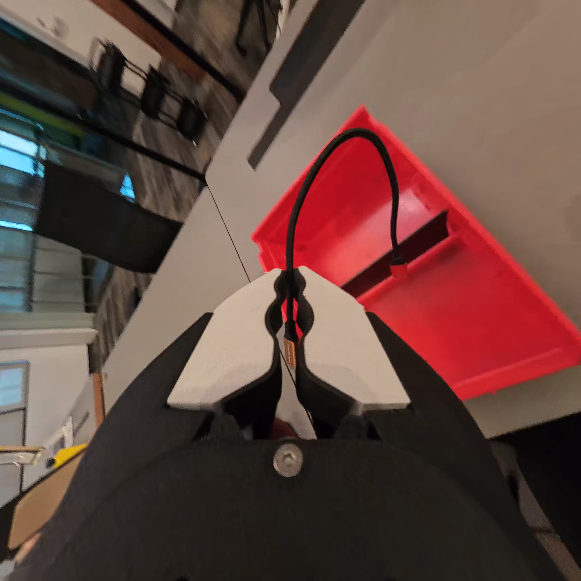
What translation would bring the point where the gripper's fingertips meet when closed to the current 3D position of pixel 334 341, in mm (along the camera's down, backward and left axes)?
(27, 61, -14)

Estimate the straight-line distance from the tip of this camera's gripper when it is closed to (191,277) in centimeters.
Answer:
63.2

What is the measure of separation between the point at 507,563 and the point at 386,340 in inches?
2.01

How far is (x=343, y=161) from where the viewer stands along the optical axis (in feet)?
1.00

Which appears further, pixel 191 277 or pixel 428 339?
pixel 191 277

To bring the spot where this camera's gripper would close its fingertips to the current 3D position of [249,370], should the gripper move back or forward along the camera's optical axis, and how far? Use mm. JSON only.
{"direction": "back", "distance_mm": 71}

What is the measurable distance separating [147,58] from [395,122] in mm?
4072

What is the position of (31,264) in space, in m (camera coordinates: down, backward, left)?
(-0.441, -4.103, 4.358)

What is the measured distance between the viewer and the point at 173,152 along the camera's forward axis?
8.406 feet

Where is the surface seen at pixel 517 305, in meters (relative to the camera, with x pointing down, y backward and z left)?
(0.015, -0.241, -0.225)

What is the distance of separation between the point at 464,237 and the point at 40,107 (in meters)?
1.83

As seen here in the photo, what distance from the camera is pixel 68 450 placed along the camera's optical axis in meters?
1.21

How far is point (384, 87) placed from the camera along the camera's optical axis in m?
0.35

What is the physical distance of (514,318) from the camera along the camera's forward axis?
0.24 meters

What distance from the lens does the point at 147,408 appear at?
0.06 m

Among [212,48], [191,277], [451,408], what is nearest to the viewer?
[451,408]

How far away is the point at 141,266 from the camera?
3.798 feet

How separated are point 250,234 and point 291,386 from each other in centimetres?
32.5

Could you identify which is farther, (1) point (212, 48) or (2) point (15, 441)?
(2) point (15, 441)

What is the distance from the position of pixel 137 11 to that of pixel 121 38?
224.4cm

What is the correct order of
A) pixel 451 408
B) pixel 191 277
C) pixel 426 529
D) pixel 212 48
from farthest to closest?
pixel 212 48, pixel 191 277, pixel 451 408, pixel 426 529

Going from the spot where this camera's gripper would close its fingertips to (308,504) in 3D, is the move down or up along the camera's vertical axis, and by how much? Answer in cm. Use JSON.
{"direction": "down", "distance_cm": 4.8}

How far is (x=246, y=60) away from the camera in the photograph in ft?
5.88

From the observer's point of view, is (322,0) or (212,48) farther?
(212,48)

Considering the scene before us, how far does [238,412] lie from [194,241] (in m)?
0.71

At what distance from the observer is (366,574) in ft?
0.12

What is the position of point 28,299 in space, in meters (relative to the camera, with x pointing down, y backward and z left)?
(0.139, -3.922, 4.209)
